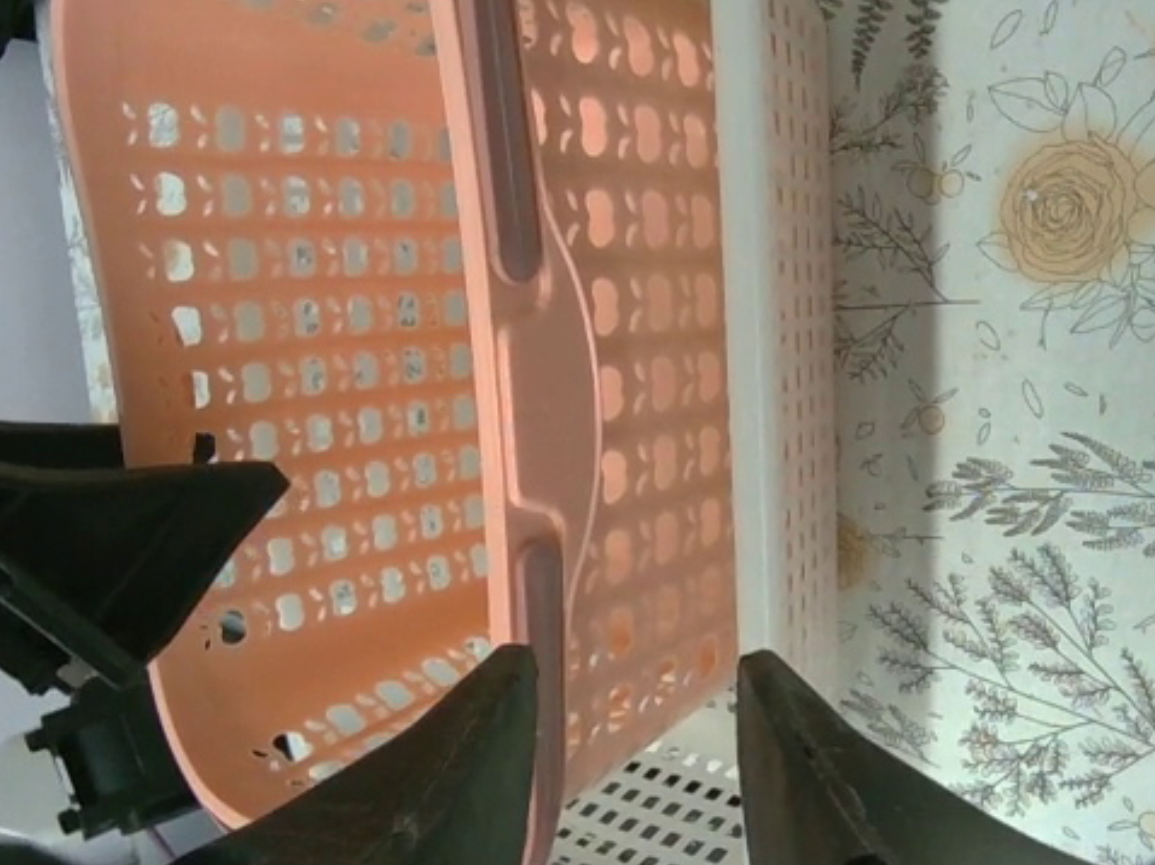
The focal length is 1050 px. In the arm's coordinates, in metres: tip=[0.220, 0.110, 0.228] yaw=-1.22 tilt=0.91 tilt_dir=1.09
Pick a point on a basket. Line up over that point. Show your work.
Basket: pixel (392, 122)
Spot straight below the gripper: (1131, 447)
Offset right in the picture ≈ -0.256 m
Offset up in the picture ≈ 0.107 m
Picture right, in the arm's axes = (cos(yaw), sin(yaw)) = (cos(-1.22), sin(-1.22)) = (0.344, -0.939)
Picture up, in the arm's axes = (-sin(yaw), cos(yaw)) = (0.939, 0.344)
Move = offset right · picture right + offset up · picture up = -0.256 · (0.344, -0.939) + 0.107 · (0.939, 0.344) = (0.012, 0.277) m
Goal = tip + move = (0.220, 0.110) + (0.012, 0.277) = (0.232, 0.387) m
Distance to move = √(0.012² + 0.277²) = 0.277 m
Lined up to begin with (within 0.02 m)? 0.277 ≥ 0.02, so no
